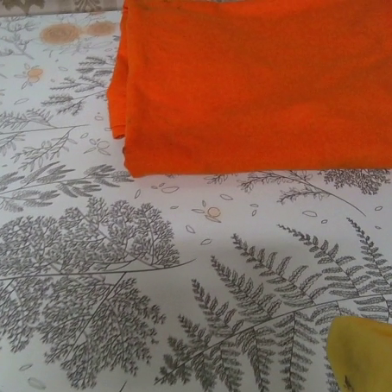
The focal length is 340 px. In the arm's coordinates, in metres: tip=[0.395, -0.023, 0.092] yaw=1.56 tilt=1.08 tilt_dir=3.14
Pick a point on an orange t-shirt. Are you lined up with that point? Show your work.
Orange t-shirt: pixel (268, 78)
Going straight down, the gripper lands at: (164, 383)
Offset right in the picture ~ 0.083 m
Offset up in the picture ~ 0.199 m
Picture right, in the arm's axes = (cos(yaw), sin(yaw)) = (cos(1.56), sin(1.56)) = (0.011, 1.000)
Picture up, in the arm's axes = (-sin(yaw), cos(yaw)) = (-1.000, 0.011)
Move = offset right * picture right + offset up * picture up = 0.083 * (0.011, 1.000) + 0.199 * (-1.000, 0.011) = (-0.198, 0.085) m
Goal = tip + move = (0.395, -0.023) + (-0.198, 0.085) = (0.197, 0.062) m
Distance to move = sqrt((-0.198)**2 + 0.085**2) = 0.215 m
Lined up (within 0.02 m)? 0.215 >= 0.02, so no
